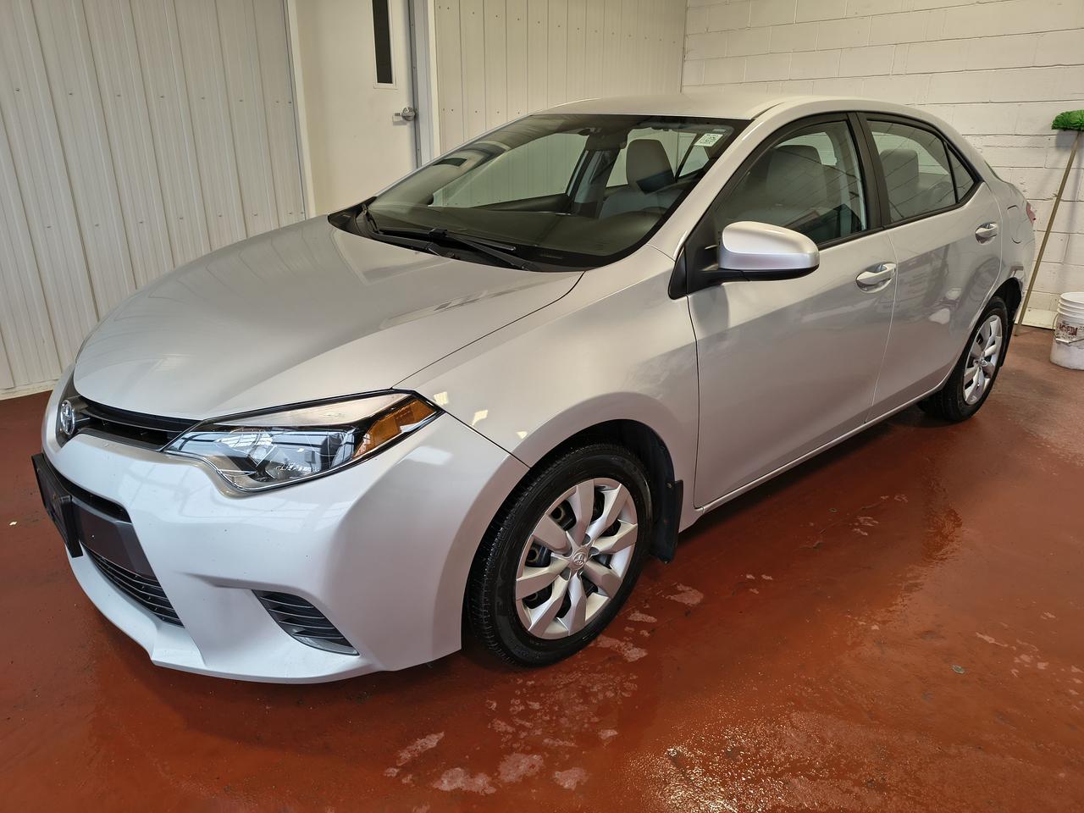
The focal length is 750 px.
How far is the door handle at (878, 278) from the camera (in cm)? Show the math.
Edge pixels: (857, 286), (896, 265)
True span ≈ 15.0 cm
Span in the image = √((896 − 857)² + (286 − 265)²) = 44 px
Depth = focal length × true span ÷ span in the image = 750 × 15.0 ÷ 44 = 255.7 cm
